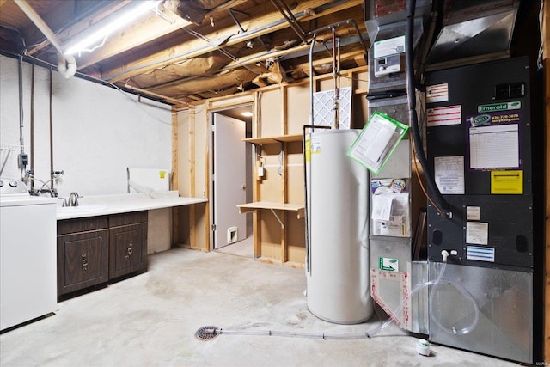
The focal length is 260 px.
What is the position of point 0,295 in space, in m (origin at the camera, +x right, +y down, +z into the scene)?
(-2.00, 0.81, 1.91)

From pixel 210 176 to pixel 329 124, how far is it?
209 centimetres

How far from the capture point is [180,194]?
4.38 metres

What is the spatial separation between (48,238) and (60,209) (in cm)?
57

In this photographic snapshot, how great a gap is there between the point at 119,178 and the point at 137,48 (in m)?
1.69

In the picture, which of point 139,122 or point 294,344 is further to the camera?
point 139,122

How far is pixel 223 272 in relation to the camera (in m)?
3.18

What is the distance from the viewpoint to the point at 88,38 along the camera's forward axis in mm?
2252

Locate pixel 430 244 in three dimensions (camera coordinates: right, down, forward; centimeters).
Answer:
(105, 41, 177)

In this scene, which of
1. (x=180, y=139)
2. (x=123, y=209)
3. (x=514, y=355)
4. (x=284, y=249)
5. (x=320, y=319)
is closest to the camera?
(x=514, y=355)

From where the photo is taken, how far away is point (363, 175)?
6.63ft

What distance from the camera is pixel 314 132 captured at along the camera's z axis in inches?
84.6

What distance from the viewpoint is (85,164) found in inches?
128

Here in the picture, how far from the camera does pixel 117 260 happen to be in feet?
9.31

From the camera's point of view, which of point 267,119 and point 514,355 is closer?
point 514,355

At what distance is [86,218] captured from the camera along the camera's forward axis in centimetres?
254

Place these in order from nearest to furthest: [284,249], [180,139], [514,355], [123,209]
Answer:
[514,355] < [123,209] < [284,249] < [180,139]

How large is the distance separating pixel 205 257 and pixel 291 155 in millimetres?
1907

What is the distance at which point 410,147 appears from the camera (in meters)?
1.80

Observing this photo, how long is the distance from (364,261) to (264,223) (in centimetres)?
181

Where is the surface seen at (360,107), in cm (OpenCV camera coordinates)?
(97, -87, 298)

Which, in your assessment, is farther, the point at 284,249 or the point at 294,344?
the point at 284,249

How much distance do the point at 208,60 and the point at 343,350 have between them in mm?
2948
